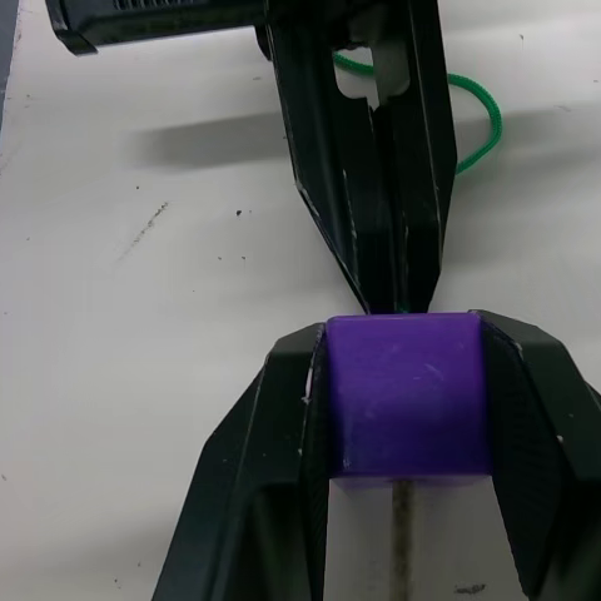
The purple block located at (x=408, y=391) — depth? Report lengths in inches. Around 3.2 in.
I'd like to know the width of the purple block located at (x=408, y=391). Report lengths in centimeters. Around 2.6 cm.
